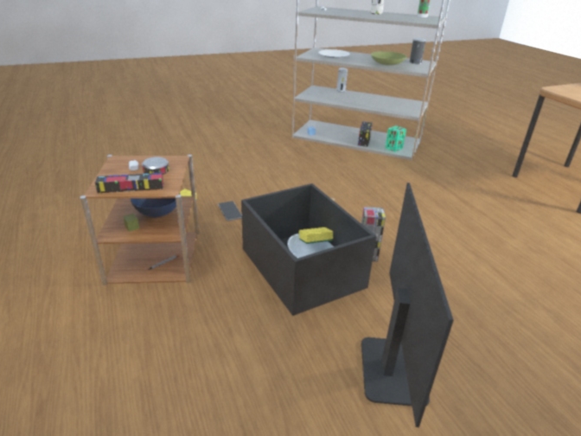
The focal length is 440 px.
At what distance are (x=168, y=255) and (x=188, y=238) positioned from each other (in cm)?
12.7

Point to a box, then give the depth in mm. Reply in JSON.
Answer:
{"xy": [129, 182], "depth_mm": 1336}

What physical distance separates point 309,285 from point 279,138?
1455 mm

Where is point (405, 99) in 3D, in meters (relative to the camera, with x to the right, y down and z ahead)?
(0.675, -0.692, 2.571)

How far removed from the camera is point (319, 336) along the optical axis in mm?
1329

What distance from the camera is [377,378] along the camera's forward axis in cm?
119.8

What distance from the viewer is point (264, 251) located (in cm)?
148.2

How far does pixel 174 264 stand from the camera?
159.1cm

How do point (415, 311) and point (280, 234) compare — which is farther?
point (280, 234)

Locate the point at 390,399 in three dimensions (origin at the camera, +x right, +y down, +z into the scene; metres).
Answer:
(0.260, 0.473, 1.145)

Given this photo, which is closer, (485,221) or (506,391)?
(506,391)

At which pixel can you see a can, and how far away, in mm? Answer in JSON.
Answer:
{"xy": [156, 165], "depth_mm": 1430}

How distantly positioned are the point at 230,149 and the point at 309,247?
1.071 meters

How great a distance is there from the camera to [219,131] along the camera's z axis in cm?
270.6

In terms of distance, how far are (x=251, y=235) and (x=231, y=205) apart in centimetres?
41.8

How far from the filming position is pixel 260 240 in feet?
4.899

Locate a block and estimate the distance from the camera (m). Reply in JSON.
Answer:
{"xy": [130, 222], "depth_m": 1.450}

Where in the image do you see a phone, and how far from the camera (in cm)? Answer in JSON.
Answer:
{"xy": [230, 211], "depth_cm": 190.6}

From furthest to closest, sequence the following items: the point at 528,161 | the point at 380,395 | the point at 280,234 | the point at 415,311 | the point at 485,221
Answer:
the point at 528,161, the point at 485,221, the point at 280,234, the point at 380,395, the point at 415,311

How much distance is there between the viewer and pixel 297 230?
1.770 meters

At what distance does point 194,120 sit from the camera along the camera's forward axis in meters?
2.857
